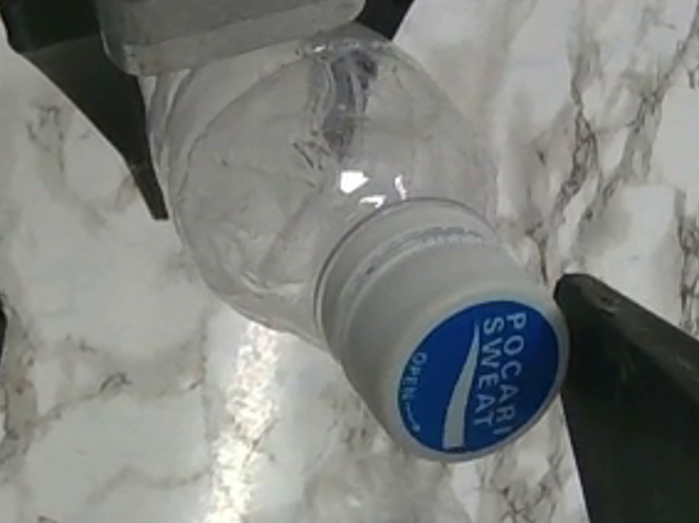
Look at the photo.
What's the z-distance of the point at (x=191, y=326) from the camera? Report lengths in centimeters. The point at (x=191, y=326) sits about 43.1 centimeters away.
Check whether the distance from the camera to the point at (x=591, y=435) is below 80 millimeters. no
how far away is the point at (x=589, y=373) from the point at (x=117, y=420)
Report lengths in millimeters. About 334 millimeters apart.
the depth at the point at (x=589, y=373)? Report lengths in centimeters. About 13.2 centimeters.
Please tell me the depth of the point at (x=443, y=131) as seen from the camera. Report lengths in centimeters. 16.9 centimeters.
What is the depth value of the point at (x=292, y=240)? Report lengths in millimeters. 161 millimeters from the camera.
